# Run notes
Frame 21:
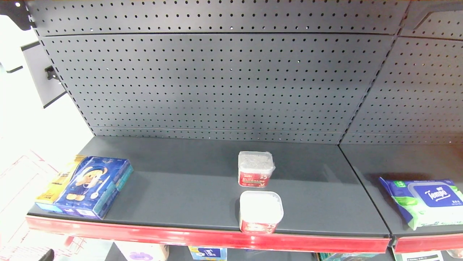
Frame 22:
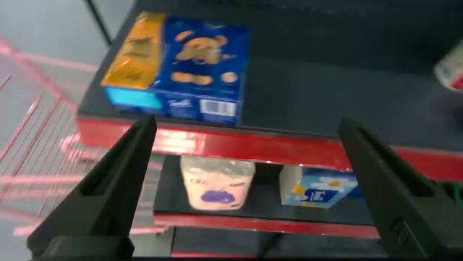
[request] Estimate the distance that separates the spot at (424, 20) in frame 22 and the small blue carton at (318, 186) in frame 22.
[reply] 40.6 cm
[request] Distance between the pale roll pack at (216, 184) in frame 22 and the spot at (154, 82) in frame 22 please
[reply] 34.2 cm
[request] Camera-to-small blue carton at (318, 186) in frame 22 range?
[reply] 58.1 cm
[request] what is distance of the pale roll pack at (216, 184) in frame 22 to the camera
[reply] 56.3 cm
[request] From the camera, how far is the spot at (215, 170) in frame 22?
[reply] 52.9 cm
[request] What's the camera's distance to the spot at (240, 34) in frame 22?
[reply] 32.7 cm
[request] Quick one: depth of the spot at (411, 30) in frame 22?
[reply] 44.5 cm
